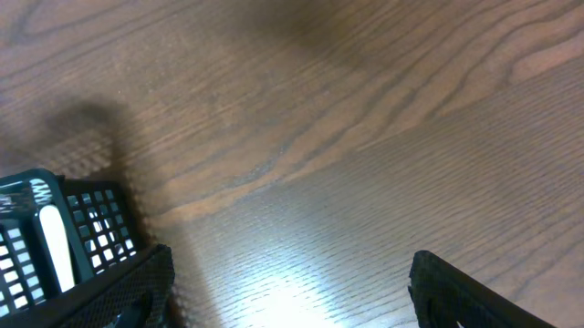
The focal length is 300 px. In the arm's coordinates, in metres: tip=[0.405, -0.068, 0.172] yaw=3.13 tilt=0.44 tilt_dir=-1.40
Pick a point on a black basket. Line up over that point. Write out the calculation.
Black basket: at (104, 240)
Spot straight below the gripper: (306, 200)
Offset right in the image ≈ -0.164 m
Offset up in the image ≈ -0.031 m
Image right, in the arm's axes = (cos(yaw), sin(yaw)) = (cos(3.13), sin(3.13)) = (-1.000, 0.012)
Image up, in the arm's axes = (-sin(yaw), cos(yaw)) = (-0.012, -1.000)
Move = offset right · image right + offset up · image up = -0.164 · (-1.000, 0.012) + (-0.031) · (-0.012, -1.000) = (0.164, 0.029) m
New position = tip + move = (0.405, -0.068) + (0.164, 0.029) = (0.569, -0.039) m
Length of the move = √(0.164² + 0.029²) = 0.167 m
Lined up already (within 0.02 m)? 0.167 ≥ 0.02, so no
